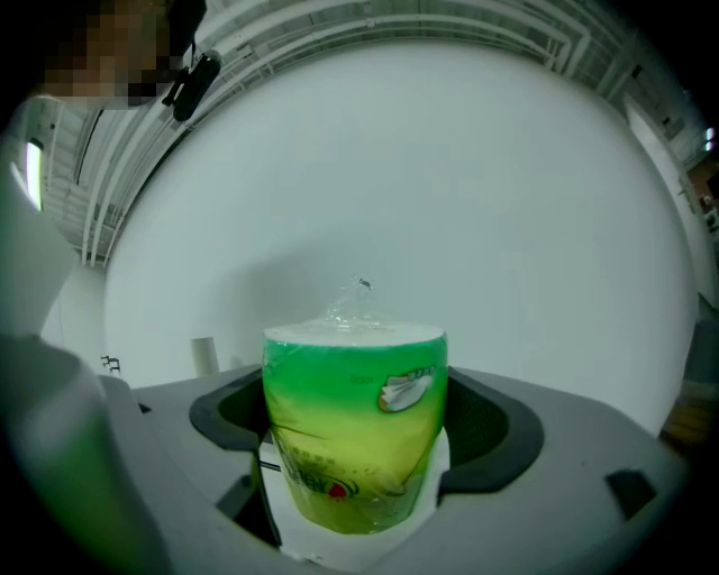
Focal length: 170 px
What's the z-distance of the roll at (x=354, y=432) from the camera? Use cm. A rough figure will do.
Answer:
5 centimeters
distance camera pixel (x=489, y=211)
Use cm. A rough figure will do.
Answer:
20 centimeters
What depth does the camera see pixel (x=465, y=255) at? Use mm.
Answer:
198 millimeters
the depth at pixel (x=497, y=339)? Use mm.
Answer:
174 millimeters
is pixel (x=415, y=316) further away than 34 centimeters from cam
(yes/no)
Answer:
no
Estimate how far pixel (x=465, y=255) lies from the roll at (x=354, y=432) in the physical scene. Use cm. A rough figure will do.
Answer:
22 centimeters
